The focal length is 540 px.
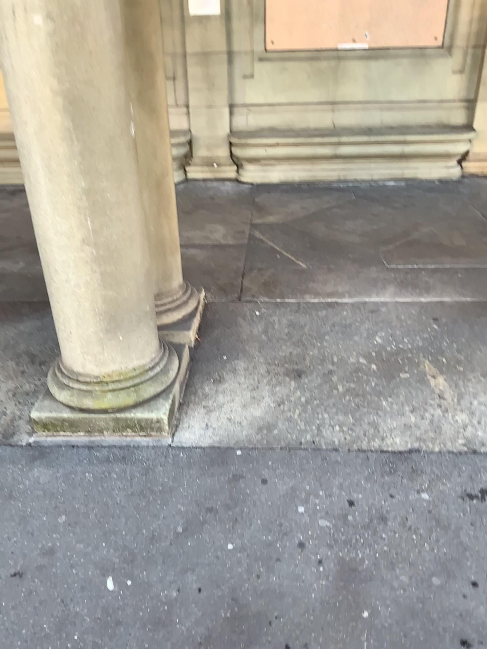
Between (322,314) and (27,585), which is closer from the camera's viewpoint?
(27,585)

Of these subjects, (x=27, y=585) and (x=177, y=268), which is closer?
(x=27, y=585)

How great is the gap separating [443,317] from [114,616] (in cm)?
233

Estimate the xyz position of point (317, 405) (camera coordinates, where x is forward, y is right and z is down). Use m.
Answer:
(2.39, 0.33, 0.39)

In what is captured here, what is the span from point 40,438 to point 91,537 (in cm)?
61

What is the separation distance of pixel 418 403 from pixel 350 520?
755 mm

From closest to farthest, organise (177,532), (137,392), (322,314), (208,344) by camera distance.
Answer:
(177,532), (137,392), (208,344), (322,314)

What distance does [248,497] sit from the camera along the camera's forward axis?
194 centimetres

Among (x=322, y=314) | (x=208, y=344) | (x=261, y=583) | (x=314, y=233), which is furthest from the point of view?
(x=314, y=233)

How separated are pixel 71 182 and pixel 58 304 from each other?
50 cm

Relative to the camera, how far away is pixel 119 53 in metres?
1.80

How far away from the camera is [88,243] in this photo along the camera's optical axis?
76.0 inches

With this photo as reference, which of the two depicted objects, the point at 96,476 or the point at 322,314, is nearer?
the point at 96,476

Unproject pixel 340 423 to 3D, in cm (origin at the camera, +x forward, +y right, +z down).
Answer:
(228, 41, 45)

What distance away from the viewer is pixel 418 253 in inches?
155

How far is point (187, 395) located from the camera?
2471 mm

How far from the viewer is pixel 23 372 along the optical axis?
8.77 feet

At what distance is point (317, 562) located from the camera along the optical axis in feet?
5.60

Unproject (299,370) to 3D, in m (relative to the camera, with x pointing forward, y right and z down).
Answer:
(2.63, 0.28, 0.26)

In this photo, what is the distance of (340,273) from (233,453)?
1.84m

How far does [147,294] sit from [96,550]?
37.9 inches

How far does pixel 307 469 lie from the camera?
6.74 ft

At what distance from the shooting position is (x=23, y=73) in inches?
65.8
